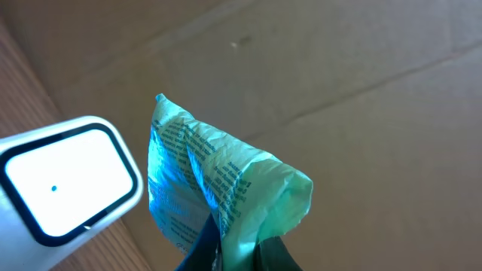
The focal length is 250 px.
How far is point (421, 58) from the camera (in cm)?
24.5
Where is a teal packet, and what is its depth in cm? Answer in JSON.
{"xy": [216, 177], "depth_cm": 8.5}
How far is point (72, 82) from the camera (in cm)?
28.1
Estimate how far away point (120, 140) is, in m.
0.221
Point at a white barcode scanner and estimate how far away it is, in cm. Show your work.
Pixel: (71, 179)
Opposite edges: (71, 120), (71, 252)
Span in the image = 252 − 120 = 132 px
Real span ≈ 9.7 cm
Depth = focal length × real span / span in the image = 250 × 9.7 / 132 = 18.4 cm
